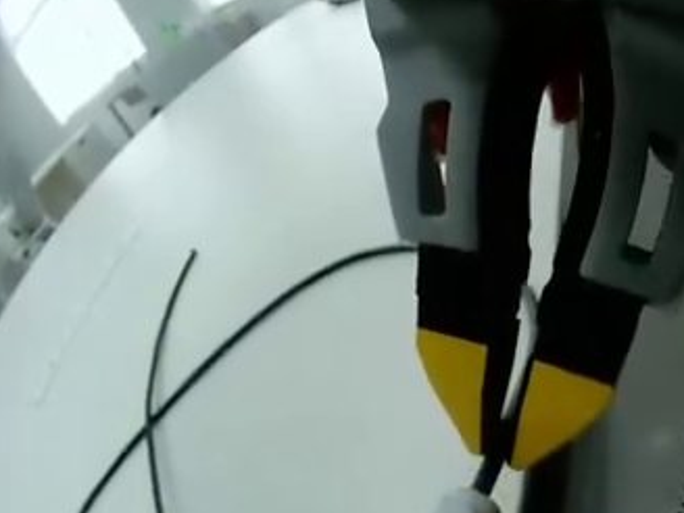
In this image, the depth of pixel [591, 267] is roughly 3.1 inches.
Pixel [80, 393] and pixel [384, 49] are 18.9 inches apart.
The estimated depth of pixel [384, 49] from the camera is 3.7 inches.
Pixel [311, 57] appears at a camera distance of 36.0 inches.
